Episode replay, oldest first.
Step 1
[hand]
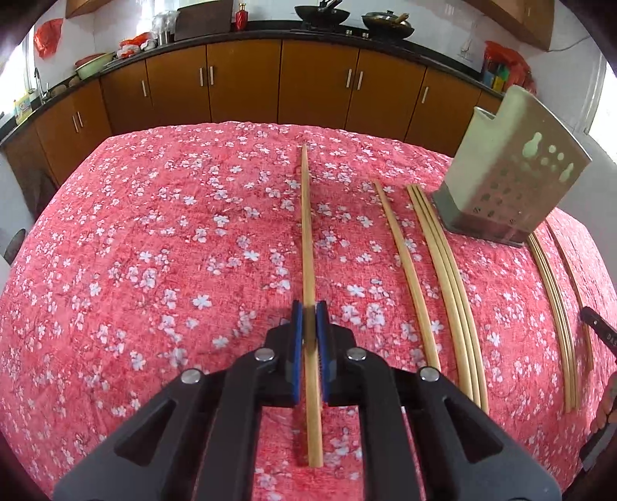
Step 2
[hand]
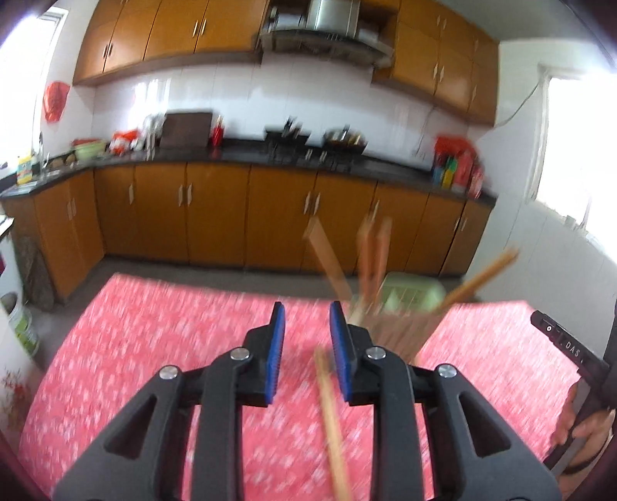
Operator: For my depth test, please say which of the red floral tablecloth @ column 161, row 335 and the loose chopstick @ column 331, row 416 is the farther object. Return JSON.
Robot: {"value": "red floral tablecloth"}
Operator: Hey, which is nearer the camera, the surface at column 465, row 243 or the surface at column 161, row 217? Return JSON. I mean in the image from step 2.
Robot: {"value": "surface at column 161, row 217"}
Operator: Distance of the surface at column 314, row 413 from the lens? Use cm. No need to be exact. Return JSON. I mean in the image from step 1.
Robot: {"value_cm": 10}
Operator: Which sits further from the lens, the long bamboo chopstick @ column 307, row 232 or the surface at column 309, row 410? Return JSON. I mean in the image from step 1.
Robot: {"value": "long bamboo chopstick @ column 307, row 232"}
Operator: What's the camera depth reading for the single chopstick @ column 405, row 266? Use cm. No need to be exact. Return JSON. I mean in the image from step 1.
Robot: {"value_cm": 15}
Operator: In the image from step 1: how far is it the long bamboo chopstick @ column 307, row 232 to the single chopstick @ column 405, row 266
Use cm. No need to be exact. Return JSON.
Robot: {"value_cm": 7}
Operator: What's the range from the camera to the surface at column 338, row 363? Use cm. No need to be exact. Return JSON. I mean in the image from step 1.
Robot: {"value_cm": 7}
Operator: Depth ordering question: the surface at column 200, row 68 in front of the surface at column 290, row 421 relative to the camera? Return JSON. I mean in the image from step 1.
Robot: {"value": false}
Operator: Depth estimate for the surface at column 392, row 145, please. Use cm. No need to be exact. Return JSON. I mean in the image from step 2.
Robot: {"value_cm": 178}
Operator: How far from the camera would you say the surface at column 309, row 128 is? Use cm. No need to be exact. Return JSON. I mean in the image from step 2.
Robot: {"value_cm": 165}
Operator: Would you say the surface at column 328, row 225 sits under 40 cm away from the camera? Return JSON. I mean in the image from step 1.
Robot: {"value": true}
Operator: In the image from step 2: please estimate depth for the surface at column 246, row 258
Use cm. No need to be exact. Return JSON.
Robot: {"value_cm": 151}
